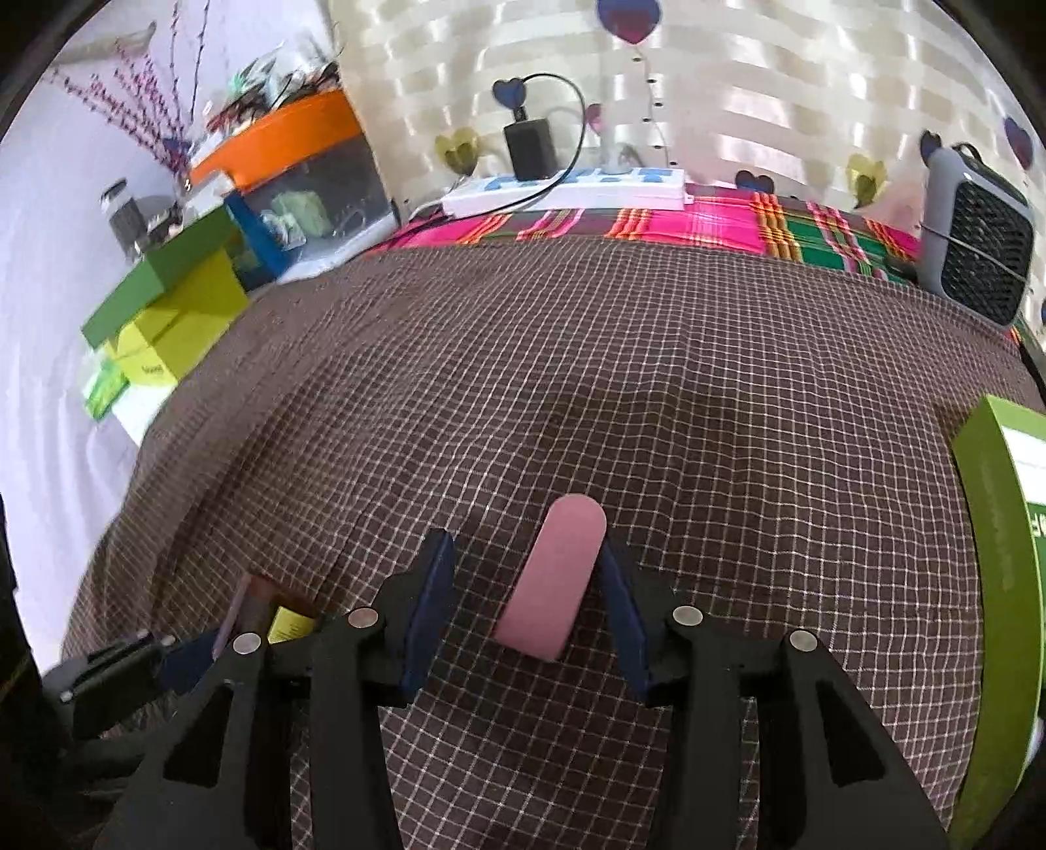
<question>For a robot that picked up the pink oblong bar, which way would it carry it to reach the orange-lidded bin @ [287, 137], left or right in the frame?</question>
<answer>left</answer>
<question>The white power strip is the destination. Which way should the orange-lidded bin @ [287, 137] be pushed: left or right?</question>
<answer>right</answer>
<question>With respect to the picture, does the white power strip head down or up to reach the pink oblong bar?</question>
<answer>down</answer>
<question>Would carrying the orange-lidded bin @ [287, 137] to the pink oblong bar move it farther from the camera or closer to the camera?</question>
<answer>closer</answer>
<question>Against the pink oblong bar, is the white power strip farther from or nearer to the camera? Reply farther or closer.</question>
<answer>farther</answer>
<question>Looking at the picture, is the orange-lidded bin @ [287, 137] down or up from the pink oblong bar? Just say which.</question>
<answer>up</answer>
<question>Is the pink oblong bar narrow enough to be grasped by fingers that can open only to 2 inches? Reply YES or NO.</question>
<answer>YES</answer>
